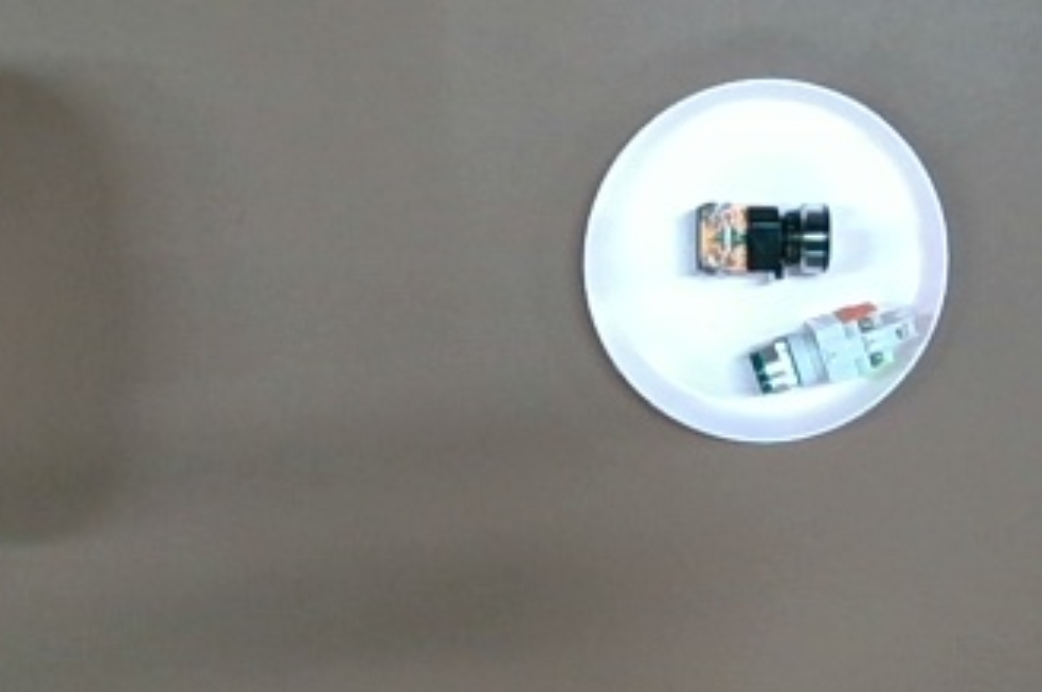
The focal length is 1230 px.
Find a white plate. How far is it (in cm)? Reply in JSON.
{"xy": [751, 141], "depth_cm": 62.9}
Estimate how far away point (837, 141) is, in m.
0.627
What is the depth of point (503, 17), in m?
0.630
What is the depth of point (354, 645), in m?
0.676
